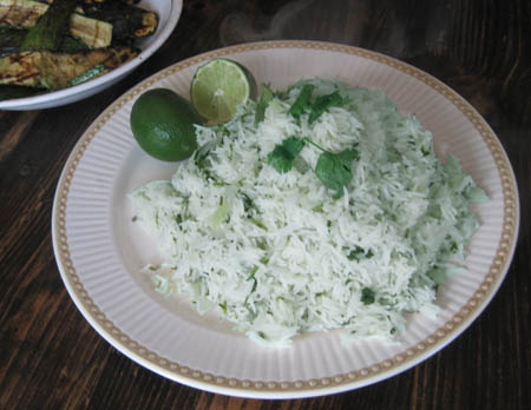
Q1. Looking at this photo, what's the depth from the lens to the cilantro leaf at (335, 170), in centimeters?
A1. 36 centimeters

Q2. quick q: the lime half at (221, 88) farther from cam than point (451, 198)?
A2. Yes

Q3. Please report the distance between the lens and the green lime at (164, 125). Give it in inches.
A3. 17 inches

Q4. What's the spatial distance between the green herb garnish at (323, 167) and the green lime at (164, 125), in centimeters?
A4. 13 centimeters

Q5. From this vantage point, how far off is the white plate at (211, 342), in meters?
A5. 0.38 meters

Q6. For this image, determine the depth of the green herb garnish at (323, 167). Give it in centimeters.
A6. 36 centimeters

